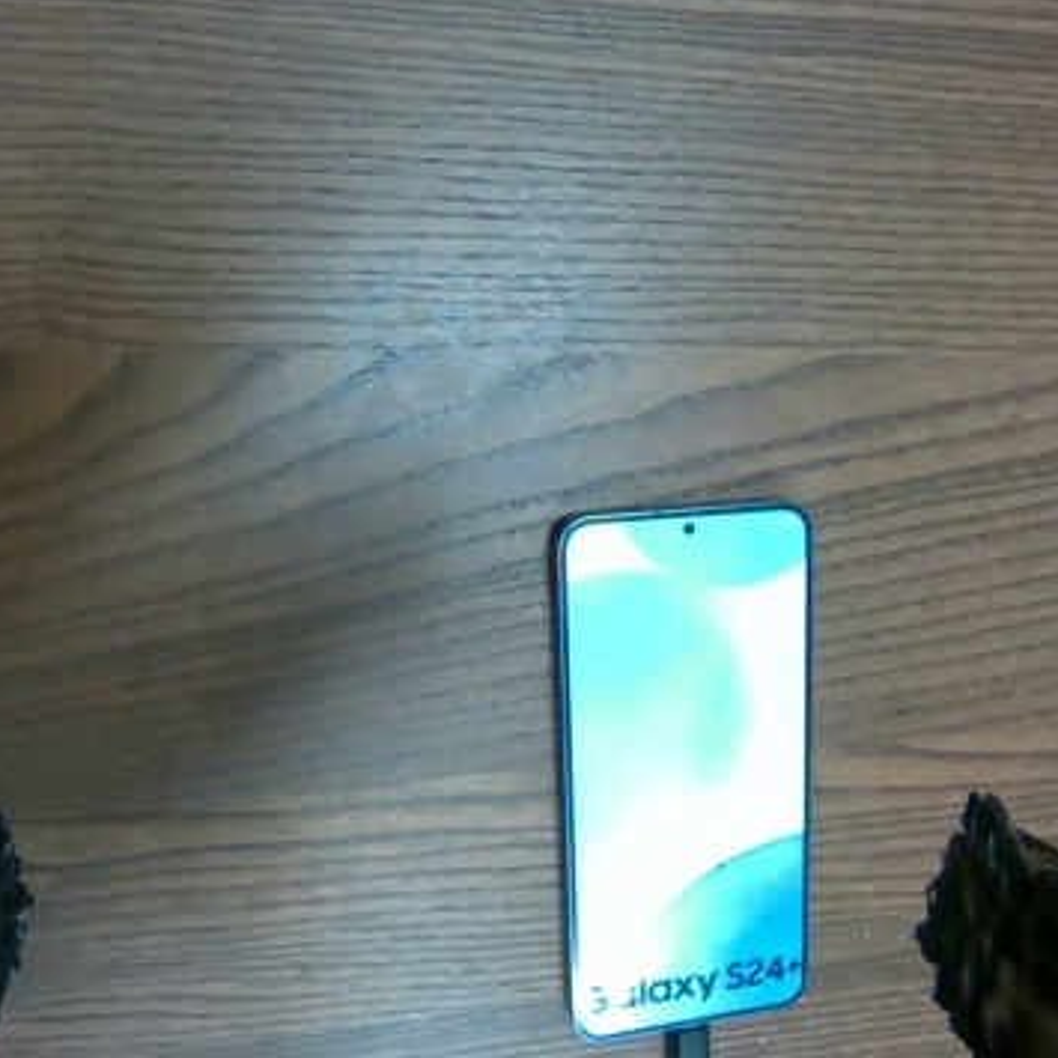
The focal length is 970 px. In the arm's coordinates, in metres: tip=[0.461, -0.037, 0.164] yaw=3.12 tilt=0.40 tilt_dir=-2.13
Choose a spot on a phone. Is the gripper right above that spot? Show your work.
Phone: pixel (680, 579)
Going straight down, the gripper lands at: (353, 577)
Error right in the image ≈ 0.090 m
Error up in the image ≈ -0.001 m
Image right, in the arm's axes = (cos(yaw), sin(yaw)) = (cos(3.12), sin(3.12)) = (-1.000, 0.022)
Image up, in the arm's axes = (-sin(yaw), cos(yaw)) = (-0.022, -1.000)
Move = error right × image right + error up × image up = 0.090 × (-1.000, 0.022) + (-0.001) × (-0.022, -1.000) = (-0.090, 0.003) m
New position = tip + move = (0.461, -0.037) + (-0.090, 0.003) = (0.371, -0.034) m
Length of the move = √((-0.090)² + 0.003²) = 0.090 m
Lined up (within 0.02 m)? 0.090 ≥ 0.02, so no
